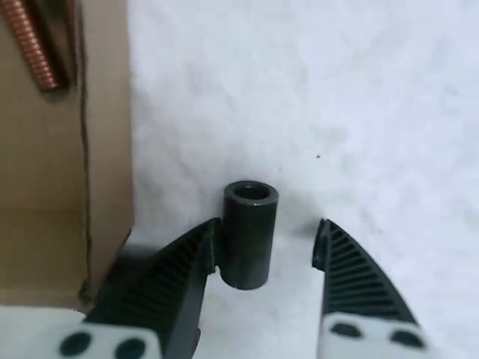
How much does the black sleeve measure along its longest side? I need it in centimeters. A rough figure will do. 4
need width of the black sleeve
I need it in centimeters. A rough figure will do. 2
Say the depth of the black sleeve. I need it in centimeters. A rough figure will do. 11
